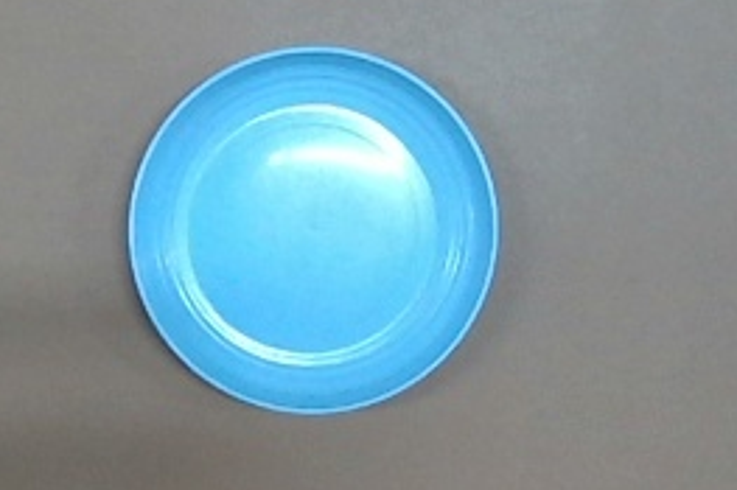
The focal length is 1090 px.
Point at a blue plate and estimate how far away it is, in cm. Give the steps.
Location: (312, 214)
Edges: (183, 359), (441, 102)
Apparent size = sqrt((441 - 183)**2 + (359 - 102)**2) = 364 px
Actual size ~ 19.6 cm
Depth = focal length * actual size / apparent size = 1090 * 19.6 / 364 = 58.7 cm
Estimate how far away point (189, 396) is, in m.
0.61
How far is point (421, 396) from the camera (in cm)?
61.1
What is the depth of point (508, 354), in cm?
60.7
